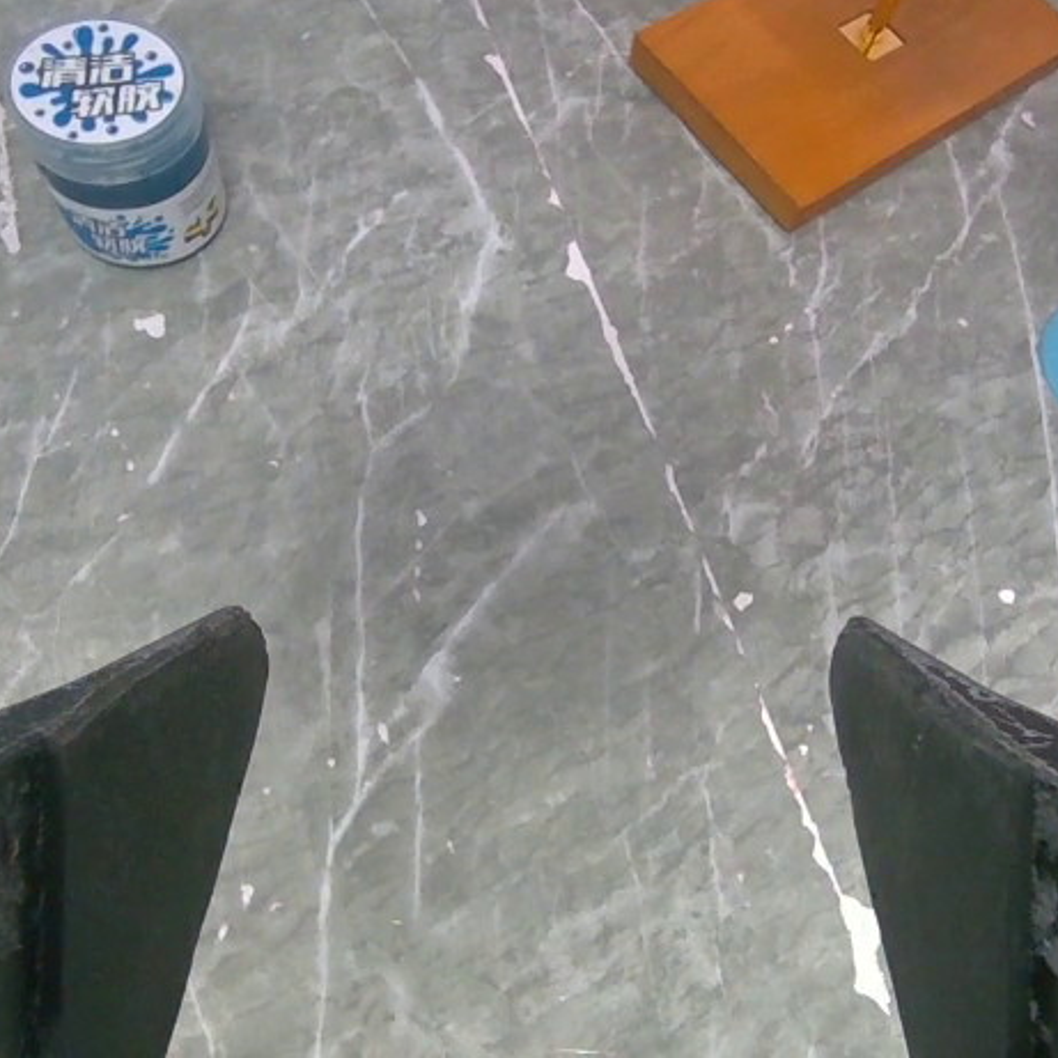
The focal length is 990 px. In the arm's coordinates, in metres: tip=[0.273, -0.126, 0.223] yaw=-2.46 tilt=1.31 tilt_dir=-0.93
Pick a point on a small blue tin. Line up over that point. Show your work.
Small blue tin: pixel (104, 92)
Spot straight below the gripper: (476, 813)
Error right in the image ≈ -0.148 m
Error up in the image ≈ 0.232 m
Image right, in the arm's axes = (cos(yaw), sin(yaw)) = (cos(-2.46), sin(-2.46)) = (-0.777, -0.630)
Image up, in the arm's axes = (-sin(yaw), cos(yaw)) = (0.630, -0.777)
Move = error right × image right + error up × image up = -0.148 × (-0.777, -0.630) + 0.232 × (0.630, -0.777) = (0.261, -0.087) m
Target = tip + move = (0.273, -0.126) + (0.261, -0.087) = (0.534, -0.213) m
Distance to move = √(0.261² + (-0.087)²) = 0.275 m
Lined up to begin with (within 0.02 m)? 0.275 ≥ 0.02, so no
